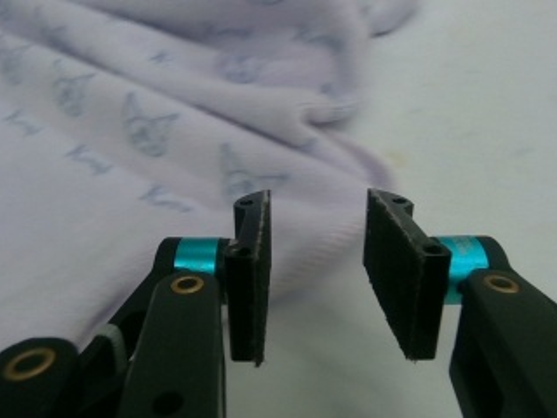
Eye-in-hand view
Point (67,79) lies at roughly 194 millimetres from the camera.
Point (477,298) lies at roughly 65 millimetres from the camera.
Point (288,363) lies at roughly 117 millimetres from the camera.
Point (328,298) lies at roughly 129 millimetres from the camera.
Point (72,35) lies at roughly 201 millimetres from the camera.
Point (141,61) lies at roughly 190 millimetres from the camera.
